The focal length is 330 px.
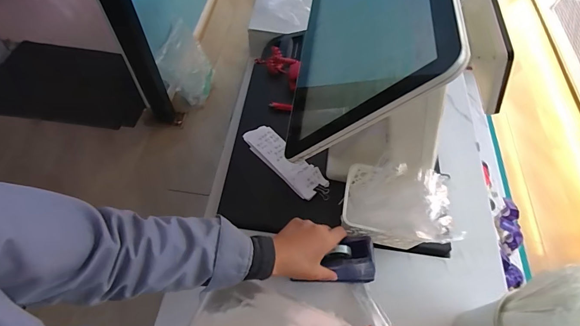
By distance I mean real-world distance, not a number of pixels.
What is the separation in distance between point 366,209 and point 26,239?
431 millimetres

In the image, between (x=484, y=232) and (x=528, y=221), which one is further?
(x=528, y=221)

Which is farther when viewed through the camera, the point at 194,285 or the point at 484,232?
the point at 484,232

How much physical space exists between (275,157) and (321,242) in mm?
237

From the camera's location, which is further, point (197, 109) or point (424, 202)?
point (197, 109)

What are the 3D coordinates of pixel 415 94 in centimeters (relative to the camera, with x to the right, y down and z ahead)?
(11.3, -6.2, 29.5)

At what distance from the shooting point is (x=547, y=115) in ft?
5.657

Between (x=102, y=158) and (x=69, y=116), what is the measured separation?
1.563 ft

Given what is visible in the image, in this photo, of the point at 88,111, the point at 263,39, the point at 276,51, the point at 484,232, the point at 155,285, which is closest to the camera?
the point at 155,285

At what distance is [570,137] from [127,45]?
2260 mm

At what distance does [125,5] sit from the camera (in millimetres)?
1383

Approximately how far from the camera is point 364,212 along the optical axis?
0.534 m

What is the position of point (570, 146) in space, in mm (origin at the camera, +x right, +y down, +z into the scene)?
(1418, -84, 1668)

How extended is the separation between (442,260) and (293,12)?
2.311 ft

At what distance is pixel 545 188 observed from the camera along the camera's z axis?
5.492ft

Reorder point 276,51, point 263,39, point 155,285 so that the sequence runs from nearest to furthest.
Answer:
point 155,285, point 276,51, point 263,39

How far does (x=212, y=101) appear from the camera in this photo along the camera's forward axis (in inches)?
72.32

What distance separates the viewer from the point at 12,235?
9.83 inches

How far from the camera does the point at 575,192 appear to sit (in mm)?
1588

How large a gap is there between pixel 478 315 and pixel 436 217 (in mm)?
161

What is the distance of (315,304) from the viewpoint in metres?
0.533

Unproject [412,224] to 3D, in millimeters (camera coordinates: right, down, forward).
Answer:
(182, 90, 486)

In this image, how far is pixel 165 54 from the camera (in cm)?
163.7
